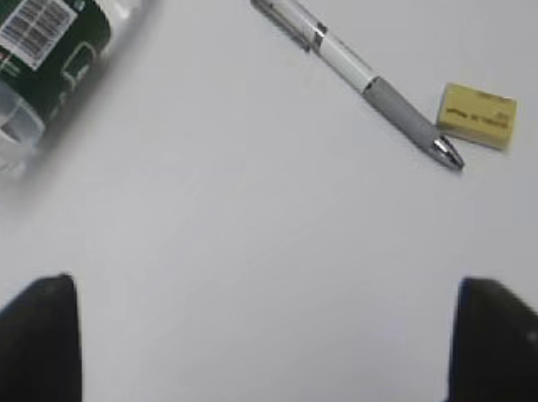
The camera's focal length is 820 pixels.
<question>To make space for a caption beside the eraser at <482, 117>, away from the bottle at <54, 5>, should the image be padded on the left or right edge?</question>
<answer>right</answer>
<question>Tallying items from right to left across the image, does the bottle at <54, 5> get tallied before the eraser at <482, 117>?</question>
<answer>no</answer>
<question>Scanning this photo from top to bottom, which do you reach first, the eraser at <482, 117> or the bottle at <54, 5>?</question>
<answer>the bottle</answer>
